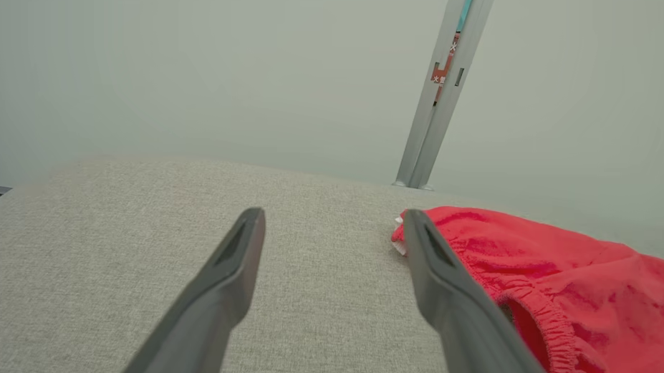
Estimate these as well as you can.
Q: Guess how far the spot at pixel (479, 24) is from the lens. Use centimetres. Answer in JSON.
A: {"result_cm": 66.2}
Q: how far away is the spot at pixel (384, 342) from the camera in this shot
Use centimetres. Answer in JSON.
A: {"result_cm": 23.6}
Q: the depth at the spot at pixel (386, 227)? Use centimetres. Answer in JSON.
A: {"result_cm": 36.6}
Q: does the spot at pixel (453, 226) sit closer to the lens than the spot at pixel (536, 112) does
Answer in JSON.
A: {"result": true}
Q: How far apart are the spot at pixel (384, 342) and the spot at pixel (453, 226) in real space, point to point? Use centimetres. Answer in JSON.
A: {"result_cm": 12.6}
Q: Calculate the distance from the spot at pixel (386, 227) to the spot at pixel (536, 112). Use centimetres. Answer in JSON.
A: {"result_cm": 56.2}
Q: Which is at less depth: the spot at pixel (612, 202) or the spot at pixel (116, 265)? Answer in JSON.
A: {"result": "spot at pixel (116, 265)"}
